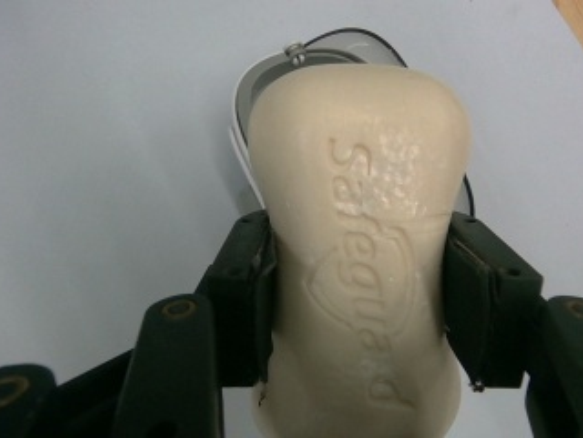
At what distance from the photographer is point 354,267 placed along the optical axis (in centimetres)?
8.0

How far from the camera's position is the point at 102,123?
0.229 metres

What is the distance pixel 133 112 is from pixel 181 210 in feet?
0.208

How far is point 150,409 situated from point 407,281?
0.172ft

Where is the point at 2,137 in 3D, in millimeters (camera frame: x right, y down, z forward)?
(-155, -44, 224)

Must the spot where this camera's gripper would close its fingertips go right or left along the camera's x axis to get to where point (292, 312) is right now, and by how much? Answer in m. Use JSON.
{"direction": "left", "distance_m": 0.017}

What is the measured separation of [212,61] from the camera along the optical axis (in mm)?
239

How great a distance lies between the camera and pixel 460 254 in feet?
0.265

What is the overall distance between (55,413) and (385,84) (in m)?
0.081

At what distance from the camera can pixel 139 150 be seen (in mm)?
227

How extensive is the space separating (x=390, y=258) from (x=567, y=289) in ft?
0.689

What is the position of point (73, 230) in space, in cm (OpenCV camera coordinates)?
(-11.4, 0.6, 21.8)

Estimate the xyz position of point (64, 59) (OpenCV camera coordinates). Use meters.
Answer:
(-0.128, -0.091, 0.234)

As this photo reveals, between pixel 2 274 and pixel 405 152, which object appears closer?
pixel 405 152

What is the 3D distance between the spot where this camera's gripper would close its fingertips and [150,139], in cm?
16.0

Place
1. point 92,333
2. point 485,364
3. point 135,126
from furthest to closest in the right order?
point 135,126, point 92,333, point 485,364

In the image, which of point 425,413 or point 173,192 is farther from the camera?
point 173,192

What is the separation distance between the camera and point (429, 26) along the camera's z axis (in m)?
0.252

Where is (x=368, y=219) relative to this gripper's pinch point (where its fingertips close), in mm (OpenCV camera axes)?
(-2, -6, -32)

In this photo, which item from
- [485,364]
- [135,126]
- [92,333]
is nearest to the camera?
[485,364]

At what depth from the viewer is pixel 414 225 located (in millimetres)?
80

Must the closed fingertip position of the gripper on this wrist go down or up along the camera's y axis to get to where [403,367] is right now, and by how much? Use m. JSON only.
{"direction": "down", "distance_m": 0.025}

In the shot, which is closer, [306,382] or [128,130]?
[306,382]

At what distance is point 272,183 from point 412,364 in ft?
0.158

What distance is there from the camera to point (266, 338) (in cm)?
8.3

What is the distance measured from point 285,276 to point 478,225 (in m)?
0.047

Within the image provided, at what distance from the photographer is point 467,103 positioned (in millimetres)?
244
